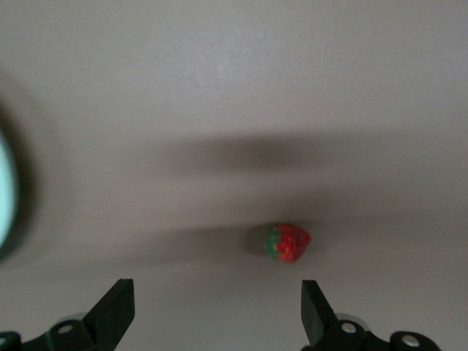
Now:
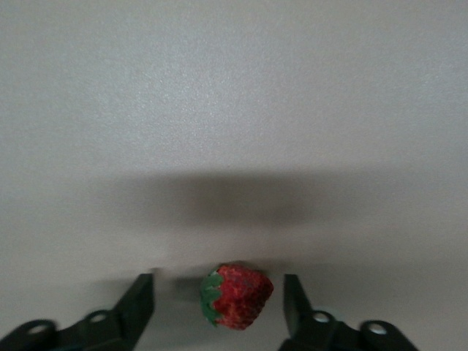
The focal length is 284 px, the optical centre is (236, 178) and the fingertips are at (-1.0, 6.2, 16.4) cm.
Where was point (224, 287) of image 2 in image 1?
[282, 237]
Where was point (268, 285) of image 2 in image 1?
[308, 237]
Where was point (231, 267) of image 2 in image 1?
[285, 225]
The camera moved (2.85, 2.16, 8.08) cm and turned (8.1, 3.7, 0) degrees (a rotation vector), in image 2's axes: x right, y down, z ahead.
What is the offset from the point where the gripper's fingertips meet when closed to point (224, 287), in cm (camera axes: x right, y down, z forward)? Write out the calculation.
In image 1: (282, 237)
Lens distortion: small
Corrected for the turn = (282, 237) rotated by (-8.1, -3.7, 0) degrees = (265, 280)
Shift in x = 265 - 224 = 41 px
Pixels from centre = 265 - 236 = 29 px
Depth = (focal length · move right - pixels from centre · move ahead) / shift = (284 · 2.85 - 29 · 8.08) / 41 = (809.4 - 234.32) / 41 = 575.08 / 41 = 14.0 cm
Right of the camera = (x - centre x) · depth / focal length = (224 - 236) · 14.0 / 284 = -0.6 cm
Down from the camera = (y - centre y) · depth / focal length = (287 - 178) · 14.0 / 284 = 5.4 cm
Offset = (right, down, depth) - fingertips = (-0.6, 5.4, 14.0) - (-1.0, 6.2, 16.4) = (0.4, -0.8, -2.4) cm
Between the fingers? maybe
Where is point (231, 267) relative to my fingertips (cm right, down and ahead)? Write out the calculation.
In image 1: (285, 225)
Lens distortion: small
Corrected for the turn = (285, 225) rotated by (-8.1, -3.7, 0) degrees = (268, 267)
Shift in x = 268 - 231 = 37 px
Pixels from centre = 268 - 236 = 32 px
Depth = (focal length · move right - pixels from centre · move ahead) / shift = (284 · 2.85 - 32 · 8.08) / 37 = (809.4 - 258.56) / 37 = 550.84 / 37 = 14.9 cm
Right of the camera = (x - centre x) · depth / focal length = (231 - 236) · 14.9 / 284 = -0.3 cm
Down from the camera = (y - centre y) · depth / focal length = (267 - 178) · 14.9 / 284 = 4.7 cm
Offset = (right, down, depth) - fingertips = (-0.3, 4.7, 14.9) - (-1.0, 6.2, 16.4) = (0.7, -1.5, -1.5) cm
Between the fingers? maybe
